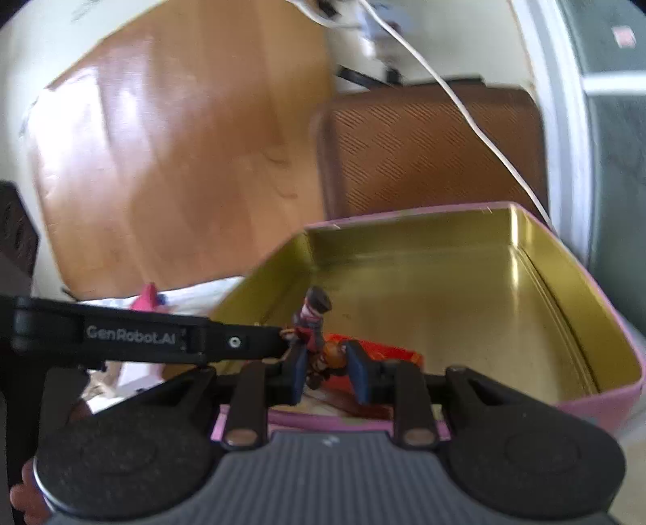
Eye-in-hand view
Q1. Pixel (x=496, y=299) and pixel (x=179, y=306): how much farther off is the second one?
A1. 16.1 cm.

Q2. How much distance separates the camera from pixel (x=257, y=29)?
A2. 31.7 cm.

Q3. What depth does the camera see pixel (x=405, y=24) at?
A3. 27.4 cm.

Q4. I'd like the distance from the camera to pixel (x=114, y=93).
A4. 35.9 cm.

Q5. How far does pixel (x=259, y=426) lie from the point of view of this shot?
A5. 6.1 cm.

